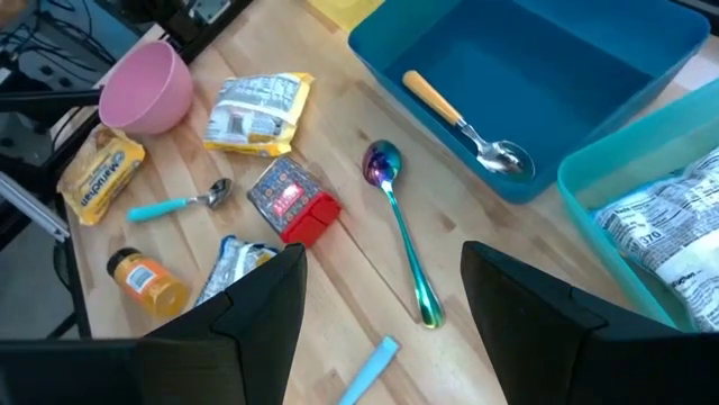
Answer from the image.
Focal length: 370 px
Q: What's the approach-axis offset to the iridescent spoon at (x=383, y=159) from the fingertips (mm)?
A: Counting only the direction the gripper points, the iridescent spoon at (x=383, y=159) is ahead of the jaw tips by 275 millimeters.
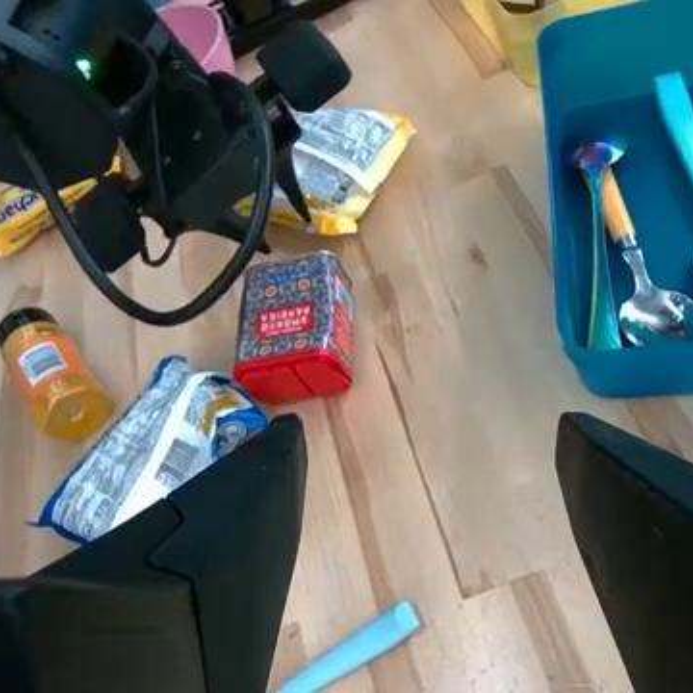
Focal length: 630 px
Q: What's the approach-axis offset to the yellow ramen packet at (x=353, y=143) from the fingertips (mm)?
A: Counting only the direction the gripper points, the yellow ramen packet at (x=353, y=143) is ahead of the jaw tips by 386 millimeters.
